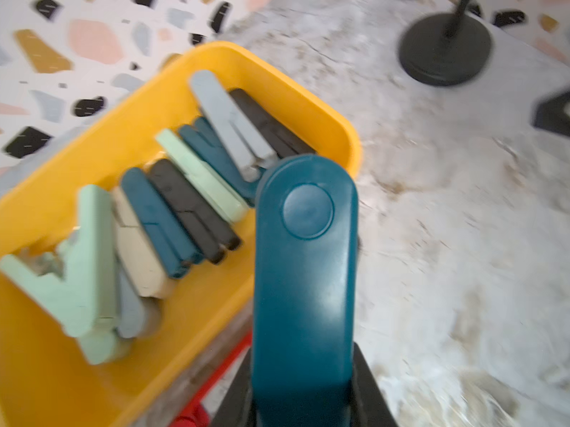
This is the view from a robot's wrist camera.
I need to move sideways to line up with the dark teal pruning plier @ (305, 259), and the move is 0.3 centimeters to the right.
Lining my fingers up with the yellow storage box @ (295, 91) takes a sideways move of 0.2 centimeters to the right.
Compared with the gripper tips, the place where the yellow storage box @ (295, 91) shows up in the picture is higher.
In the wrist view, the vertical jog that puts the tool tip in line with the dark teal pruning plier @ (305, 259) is 4.8 centimeters up.
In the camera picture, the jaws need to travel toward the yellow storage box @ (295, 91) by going up.
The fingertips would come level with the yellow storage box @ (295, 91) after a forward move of 20.9 centimeters.
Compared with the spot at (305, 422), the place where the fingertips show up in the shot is higher.
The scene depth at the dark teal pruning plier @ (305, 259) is 6.9 centimeters.
